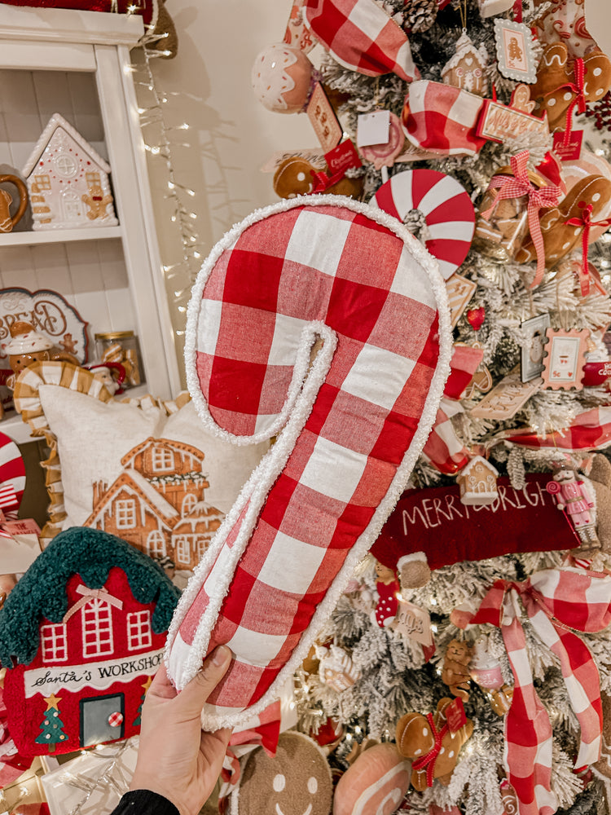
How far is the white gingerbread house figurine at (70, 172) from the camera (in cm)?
109.3
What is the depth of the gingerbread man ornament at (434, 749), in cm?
103.9
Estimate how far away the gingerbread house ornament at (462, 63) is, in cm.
80.3
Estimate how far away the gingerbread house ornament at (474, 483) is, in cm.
92.5
